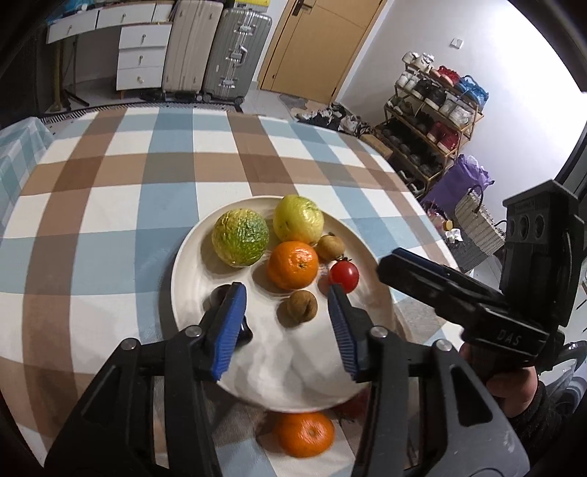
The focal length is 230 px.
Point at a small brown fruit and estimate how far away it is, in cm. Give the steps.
Position in the image: (302, 305)
Edges: (288, 313), (316, 299)
Apparent size = √((316 − 288)² + (313 − 299)²) = 31 px
Physical size ≈ 2.7 cm
Depth = focal length × physical size ÷ apparent size = 230 × 2.7 ÷ 31 = 20.0 cm
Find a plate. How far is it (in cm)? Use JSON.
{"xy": [290, 370], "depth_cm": 16.3}
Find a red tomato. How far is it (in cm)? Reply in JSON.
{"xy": [343, 274], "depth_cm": 21.2}
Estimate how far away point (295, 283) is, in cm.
18.9
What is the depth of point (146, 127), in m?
0.298
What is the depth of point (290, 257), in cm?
18.8
